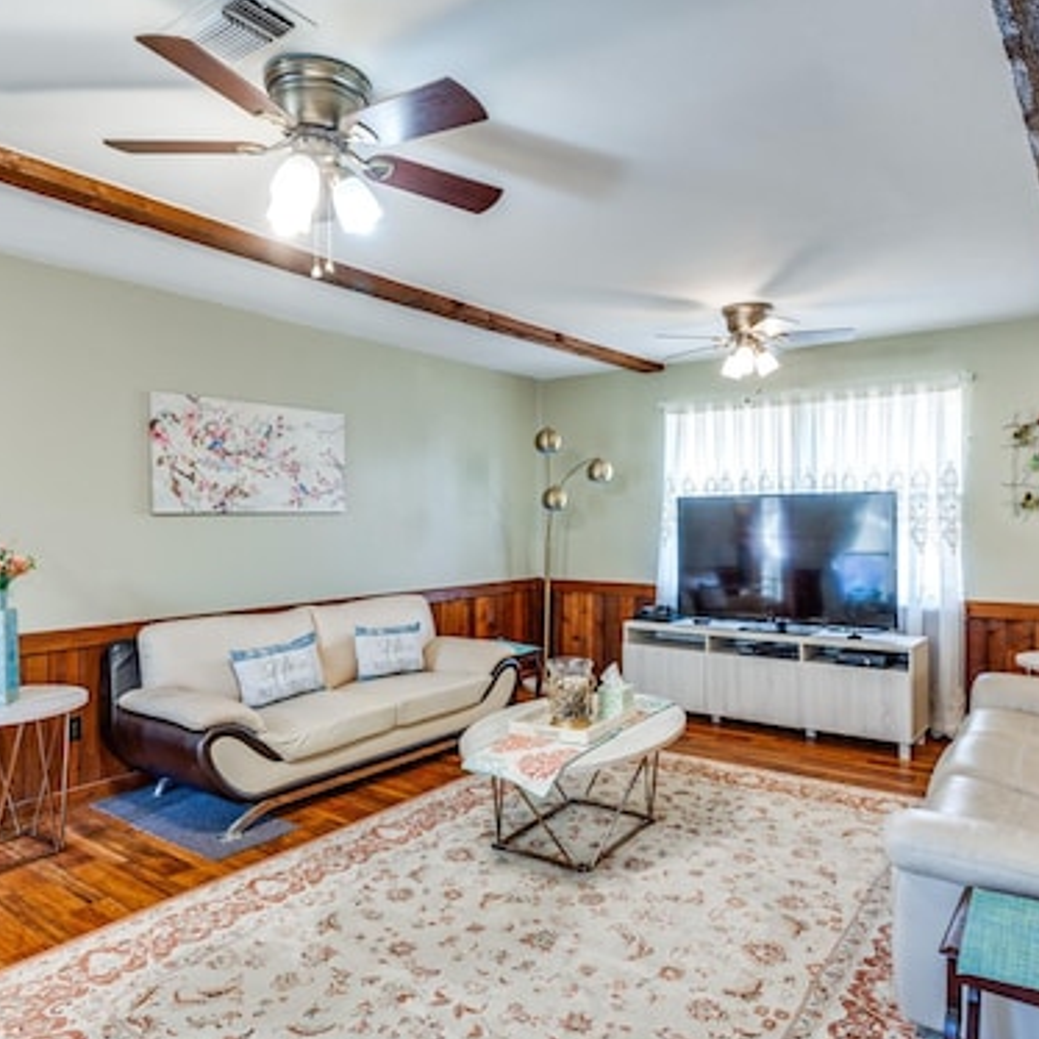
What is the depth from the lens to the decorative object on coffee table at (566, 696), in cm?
342.4
